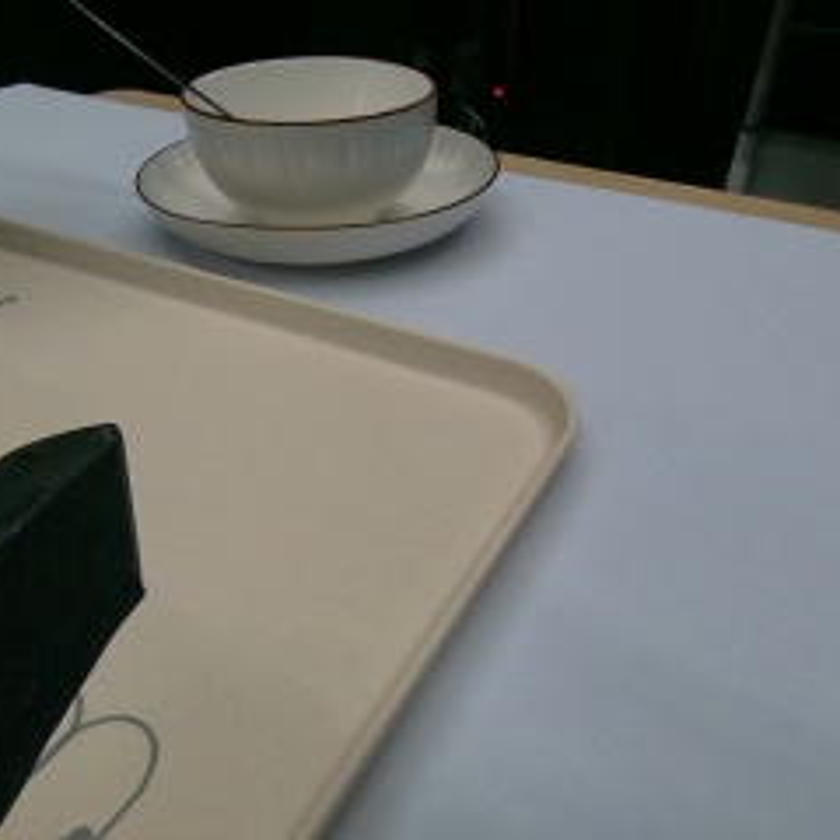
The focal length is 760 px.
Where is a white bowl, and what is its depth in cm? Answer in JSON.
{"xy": [309, 155], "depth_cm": 30.8}
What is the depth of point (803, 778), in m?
0.158
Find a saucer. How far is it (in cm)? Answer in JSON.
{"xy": [316, 239], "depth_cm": 31.8}
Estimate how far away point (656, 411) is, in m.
0.263
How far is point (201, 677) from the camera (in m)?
0.174
